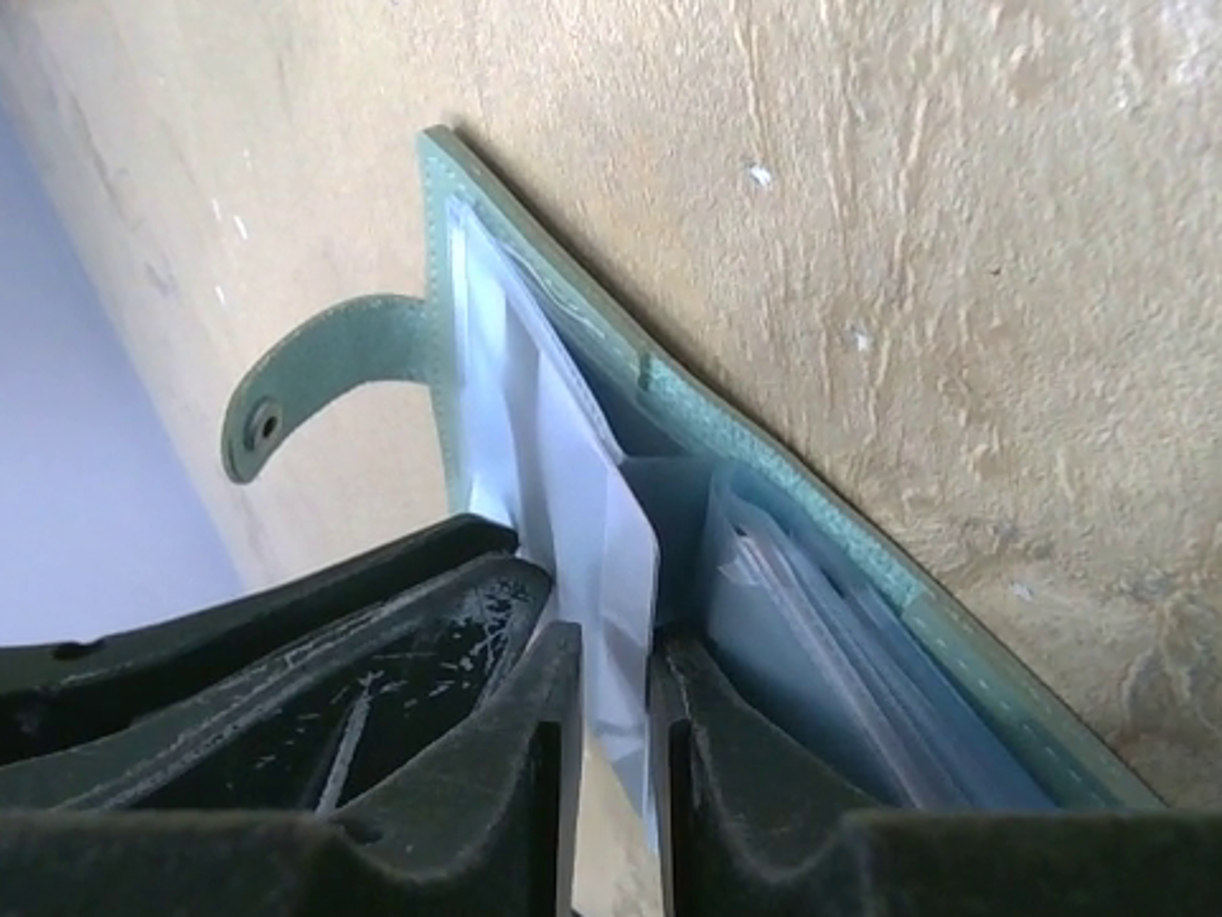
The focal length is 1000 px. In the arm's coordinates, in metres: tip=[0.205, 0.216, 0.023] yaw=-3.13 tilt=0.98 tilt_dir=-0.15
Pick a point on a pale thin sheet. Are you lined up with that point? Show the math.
Pale thin sheet: pixel (588, 511)
Going straight down, the gripper lands at: (627, 636)
Gap right in the image: about -0.012 m
Gap up in the image: about 0.015 m
Image right, in the arm's axes = (cos(yaw), sin(yaw)) = (cos(-3.13), sin(-3.13)) = (-1.000, -0.012)
Image up, in the arm's axes = (-sin(yaw), cos(yaw)) = (0.012, -1.000)
Move = gap right * image right + gap up * image up = -0.012 * (-1.000, -0.012) + 0.015 * (0.012, -1.000) = (0.012, -0.015) m
Goal = tip + move = (0.205, 0.216) + (0.012, -0.015) = (0.217, 0.201) m
Distance to move = sqrt(0.012^2 + (-0.015)^2) = 0.019 m
Lined up (within 0.02 m)? 0.019 < 0.02, so yes
